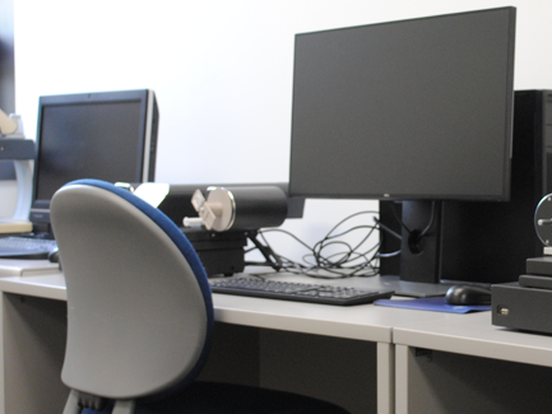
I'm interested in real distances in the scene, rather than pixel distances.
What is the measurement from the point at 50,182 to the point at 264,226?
41.8 inches

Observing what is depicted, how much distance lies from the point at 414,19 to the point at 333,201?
2.85 ft

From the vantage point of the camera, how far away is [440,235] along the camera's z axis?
2.04m

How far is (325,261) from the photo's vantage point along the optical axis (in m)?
2.62

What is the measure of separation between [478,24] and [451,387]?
687 millimetres

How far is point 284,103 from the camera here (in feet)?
9.44

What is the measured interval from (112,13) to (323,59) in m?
1.53

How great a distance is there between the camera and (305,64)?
2.21 meters

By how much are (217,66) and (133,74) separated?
465 mm

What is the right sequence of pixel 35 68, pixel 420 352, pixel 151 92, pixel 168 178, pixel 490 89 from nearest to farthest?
1. pixel 420 352
2. pixel 490 89
3. pixel 151 92
4. pixel 168 178
5. pixel 35 68

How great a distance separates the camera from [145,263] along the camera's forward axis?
1.76 metres

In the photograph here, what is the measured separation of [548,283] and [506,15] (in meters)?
0.60

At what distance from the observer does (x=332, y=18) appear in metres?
2.73

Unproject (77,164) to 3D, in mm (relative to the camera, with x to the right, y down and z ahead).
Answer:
(-569, -120, 3054)

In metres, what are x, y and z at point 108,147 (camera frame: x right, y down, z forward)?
(-0.46, -0.17, 2.94)

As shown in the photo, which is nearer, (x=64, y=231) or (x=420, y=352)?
(x=420, y=352)

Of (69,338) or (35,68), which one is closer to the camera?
(69,338)

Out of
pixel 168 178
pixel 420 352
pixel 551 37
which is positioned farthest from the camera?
pixel 168 178

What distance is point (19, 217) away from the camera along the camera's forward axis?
3.33m

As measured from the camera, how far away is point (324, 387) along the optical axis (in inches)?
105

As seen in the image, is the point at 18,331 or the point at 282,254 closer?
the point at 18,331

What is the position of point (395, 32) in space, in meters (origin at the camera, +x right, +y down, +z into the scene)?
(0.24, -0.34, 2.02)

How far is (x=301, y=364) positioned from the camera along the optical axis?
2.71 metres
